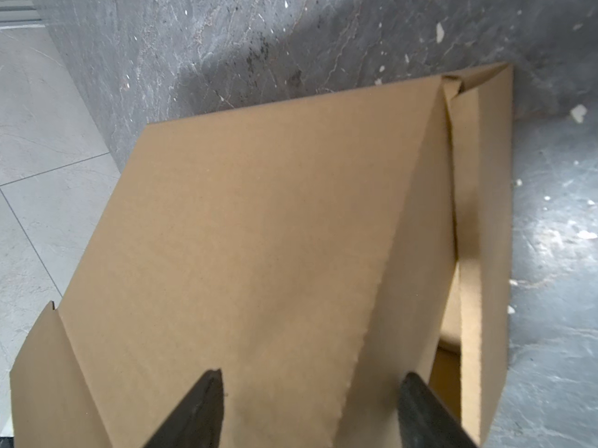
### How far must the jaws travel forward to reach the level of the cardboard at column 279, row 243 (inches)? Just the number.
1.4

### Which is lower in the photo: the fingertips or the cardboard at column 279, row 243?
the fingertips

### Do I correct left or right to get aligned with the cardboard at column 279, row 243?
left

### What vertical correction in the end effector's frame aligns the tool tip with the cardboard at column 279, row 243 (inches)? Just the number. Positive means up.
1.0

